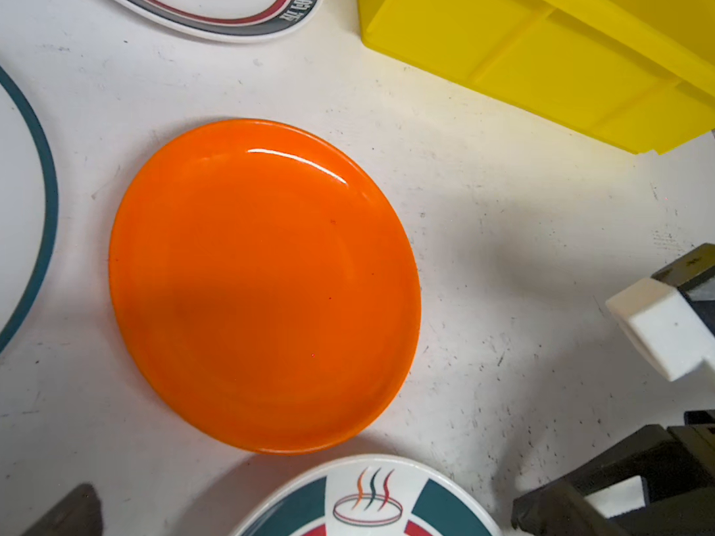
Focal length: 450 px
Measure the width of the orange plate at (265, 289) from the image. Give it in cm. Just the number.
15.0

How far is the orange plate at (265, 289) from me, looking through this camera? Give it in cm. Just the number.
21.5

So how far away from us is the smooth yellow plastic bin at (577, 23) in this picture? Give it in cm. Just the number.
29.9

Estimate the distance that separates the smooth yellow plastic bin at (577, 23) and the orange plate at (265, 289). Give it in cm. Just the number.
27.0

